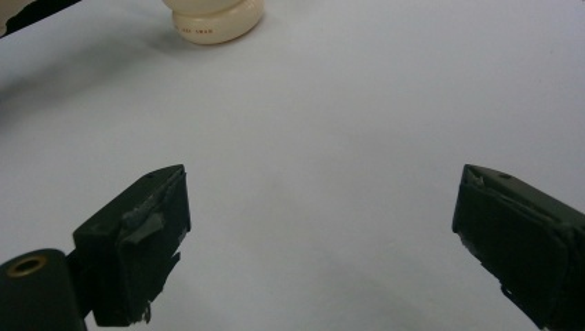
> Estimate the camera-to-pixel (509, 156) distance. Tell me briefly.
Maybe 0.181 m.
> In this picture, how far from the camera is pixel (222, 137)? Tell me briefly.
I'd estimate 0.233 m.
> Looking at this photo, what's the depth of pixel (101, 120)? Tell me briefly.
The depth is 0.274 m.
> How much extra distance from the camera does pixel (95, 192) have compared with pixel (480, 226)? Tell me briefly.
by 0.140 m
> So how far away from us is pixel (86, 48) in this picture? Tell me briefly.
It's roughly 0.369 m from the lens.
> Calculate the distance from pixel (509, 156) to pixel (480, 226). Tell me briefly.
I get 0.131 m.
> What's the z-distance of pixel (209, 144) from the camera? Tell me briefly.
Maybe 0.231 m.
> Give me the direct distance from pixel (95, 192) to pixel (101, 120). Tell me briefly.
It's about 0.087 m.
